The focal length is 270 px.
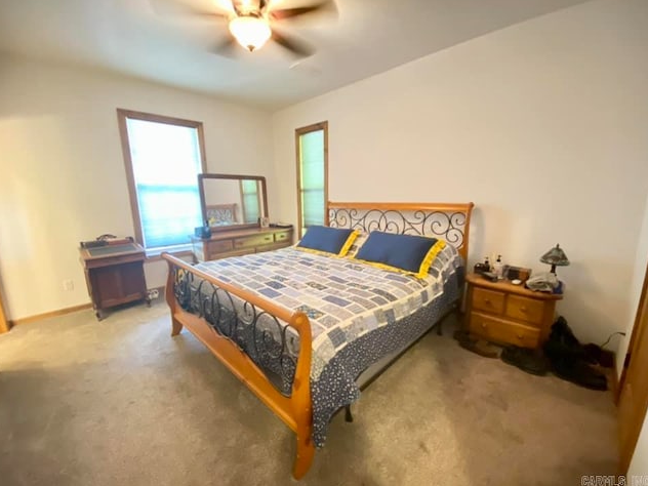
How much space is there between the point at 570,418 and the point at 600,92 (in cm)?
229

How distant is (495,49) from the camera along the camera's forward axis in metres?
2.39

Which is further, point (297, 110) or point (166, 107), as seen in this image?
point (297, 110)

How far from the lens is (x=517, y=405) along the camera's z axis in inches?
70.1

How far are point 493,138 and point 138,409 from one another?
3.57 metres

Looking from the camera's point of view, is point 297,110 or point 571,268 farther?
point 297,110

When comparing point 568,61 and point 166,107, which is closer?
point 568,61

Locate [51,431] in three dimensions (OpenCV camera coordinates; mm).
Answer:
(-1655, 1144, 1616)

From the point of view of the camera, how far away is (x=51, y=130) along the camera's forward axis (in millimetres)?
2887

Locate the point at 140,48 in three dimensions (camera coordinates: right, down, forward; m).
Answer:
(-1.75, -1.85, 2.54)

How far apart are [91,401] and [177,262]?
1089 mm

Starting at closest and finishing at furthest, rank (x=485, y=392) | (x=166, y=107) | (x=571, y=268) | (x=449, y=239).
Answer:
(x=485, y=392)
(x=571, y=268)
(x=449, y=239)
(x=166, y=107)

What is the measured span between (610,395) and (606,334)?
1.79 feet

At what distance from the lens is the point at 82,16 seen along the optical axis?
2058mm

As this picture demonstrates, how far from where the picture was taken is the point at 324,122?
3.86 meters

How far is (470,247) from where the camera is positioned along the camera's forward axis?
9.10ft

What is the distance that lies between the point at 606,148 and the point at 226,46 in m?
3.08

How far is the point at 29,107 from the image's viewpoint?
2748 millimetres

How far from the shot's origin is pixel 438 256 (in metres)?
2.48

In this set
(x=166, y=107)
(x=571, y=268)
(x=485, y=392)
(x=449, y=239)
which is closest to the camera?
(x=485, y=392)

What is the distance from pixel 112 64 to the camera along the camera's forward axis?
2.84 meters

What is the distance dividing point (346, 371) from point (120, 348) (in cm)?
228

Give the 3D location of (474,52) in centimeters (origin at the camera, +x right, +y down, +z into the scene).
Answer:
(140, -177, 251)
